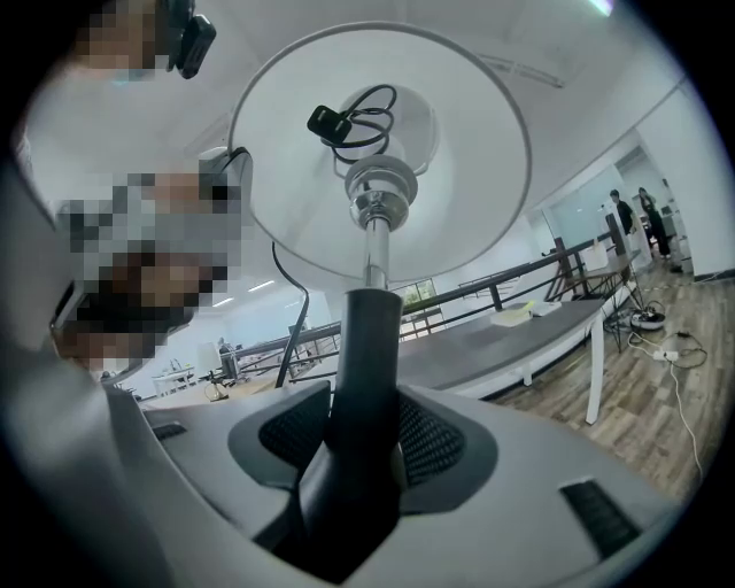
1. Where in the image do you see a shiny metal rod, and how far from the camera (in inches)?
(x=372, y=247), 4 inches
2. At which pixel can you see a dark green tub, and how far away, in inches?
I can't find the dark green tub in this picture.
